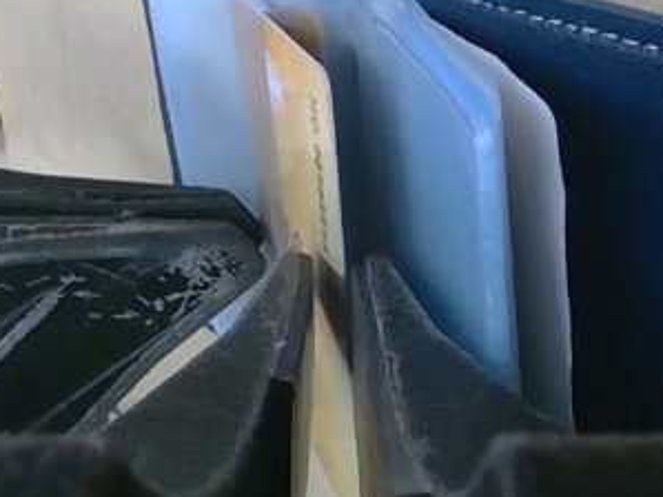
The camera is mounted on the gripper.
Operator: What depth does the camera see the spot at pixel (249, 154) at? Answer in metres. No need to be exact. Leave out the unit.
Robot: 0.18
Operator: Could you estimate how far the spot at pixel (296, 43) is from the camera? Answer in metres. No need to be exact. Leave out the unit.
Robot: 0.15
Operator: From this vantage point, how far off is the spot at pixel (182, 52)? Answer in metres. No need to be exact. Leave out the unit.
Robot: 0.19
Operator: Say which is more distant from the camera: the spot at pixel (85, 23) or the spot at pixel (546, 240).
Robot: spot at pixel (85, 23)
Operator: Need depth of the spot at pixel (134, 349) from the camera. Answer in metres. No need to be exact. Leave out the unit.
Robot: 0.18
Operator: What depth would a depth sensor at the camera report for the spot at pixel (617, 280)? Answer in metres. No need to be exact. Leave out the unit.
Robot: 0.12
